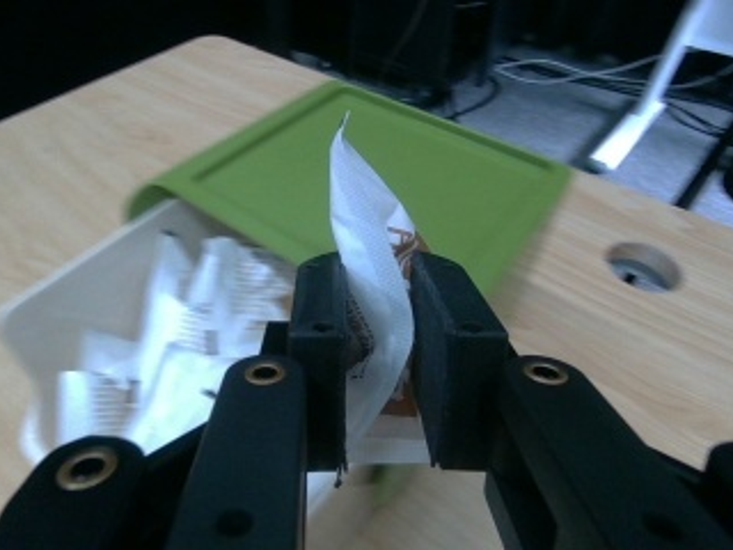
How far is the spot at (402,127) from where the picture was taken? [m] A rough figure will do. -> 0.25 metres
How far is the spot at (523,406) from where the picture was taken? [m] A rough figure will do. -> 0.07 metres
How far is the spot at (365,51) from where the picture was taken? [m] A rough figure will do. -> 1.49 metres
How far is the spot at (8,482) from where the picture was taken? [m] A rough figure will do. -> 0.23 metres
